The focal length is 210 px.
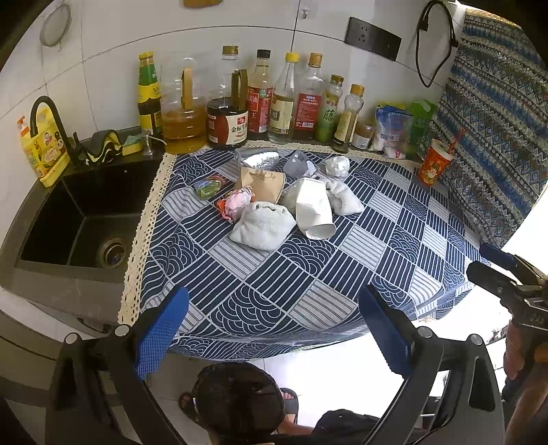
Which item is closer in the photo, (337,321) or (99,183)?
(337,321)

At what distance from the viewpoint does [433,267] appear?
342 millimetres

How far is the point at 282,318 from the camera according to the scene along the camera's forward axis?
0.261m

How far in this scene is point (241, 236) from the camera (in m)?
0.309

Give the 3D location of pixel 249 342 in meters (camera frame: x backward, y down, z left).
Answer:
(-0.356, 0.213, 0.048)

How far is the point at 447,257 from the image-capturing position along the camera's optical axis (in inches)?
14.29

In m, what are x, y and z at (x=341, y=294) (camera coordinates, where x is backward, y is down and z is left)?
(-0.291, 0.097, -0.098)

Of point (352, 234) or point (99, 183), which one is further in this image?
point (99, 183)

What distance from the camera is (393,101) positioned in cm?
50.3

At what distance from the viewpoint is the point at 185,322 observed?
239 millimetres

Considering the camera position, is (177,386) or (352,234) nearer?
(352,234)

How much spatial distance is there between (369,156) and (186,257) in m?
0.554

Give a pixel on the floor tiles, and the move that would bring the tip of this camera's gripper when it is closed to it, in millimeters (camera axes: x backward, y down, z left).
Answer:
[343, 373], offset (-790, 760, -372)

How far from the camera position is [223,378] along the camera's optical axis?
1.646ft

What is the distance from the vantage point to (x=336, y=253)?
0.340 meters

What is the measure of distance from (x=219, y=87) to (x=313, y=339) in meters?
0.590

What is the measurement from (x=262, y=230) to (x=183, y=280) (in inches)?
5.33

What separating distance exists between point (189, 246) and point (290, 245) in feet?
0.527
